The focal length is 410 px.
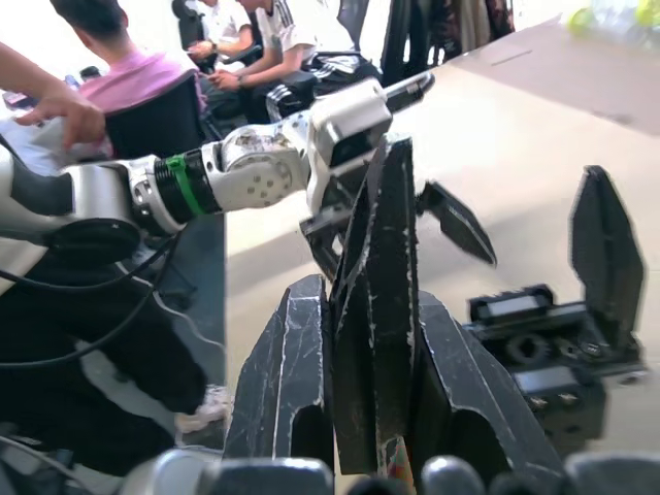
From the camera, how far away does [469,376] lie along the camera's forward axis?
0.202 feet

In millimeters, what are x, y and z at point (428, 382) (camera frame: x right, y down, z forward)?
(16, 21, 63)

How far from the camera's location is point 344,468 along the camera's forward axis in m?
0.078

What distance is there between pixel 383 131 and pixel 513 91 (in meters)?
0.343

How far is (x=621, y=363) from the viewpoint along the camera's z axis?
149mm

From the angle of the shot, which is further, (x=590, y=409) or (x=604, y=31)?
(x=604, y=31)

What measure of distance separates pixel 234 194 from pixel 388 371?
11.89 inches

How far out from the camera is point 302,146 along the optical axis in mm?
333

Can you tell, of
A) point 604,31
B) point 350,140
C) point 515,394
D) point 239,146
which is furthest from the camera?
point 604,31

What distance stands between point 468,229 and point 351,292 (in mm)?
212

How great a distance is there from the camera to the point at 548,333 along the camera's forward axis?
0.169 m

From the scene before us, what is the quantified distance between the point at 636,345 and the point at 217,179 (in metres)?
0.298

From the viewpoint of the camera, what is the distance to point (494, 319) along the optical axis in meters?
0.174

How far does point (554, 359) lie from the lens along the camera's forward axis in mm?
162

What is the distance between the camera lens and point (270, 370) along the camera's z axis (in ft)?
0.204

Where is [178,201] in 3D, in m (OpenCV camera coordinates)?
(-0.128, -0.038, 0.342)

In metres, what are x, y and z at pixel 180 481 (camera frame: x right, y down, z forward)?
(-0.135, 0.214, 0.364)

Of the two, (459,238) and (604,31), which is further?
(604,31)

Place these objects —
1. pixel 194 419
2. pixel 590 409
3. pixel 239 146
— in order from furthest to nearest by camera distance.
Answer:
pixel 194 419, pixel 239 146, pixel 590 409

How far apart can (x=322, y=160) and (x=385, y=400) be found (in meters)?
0.214

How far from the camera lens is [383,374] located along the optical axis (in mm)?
67

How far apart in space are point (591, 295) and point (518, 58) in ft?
1.777

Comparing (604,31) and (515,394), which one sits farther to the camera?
(604,31)
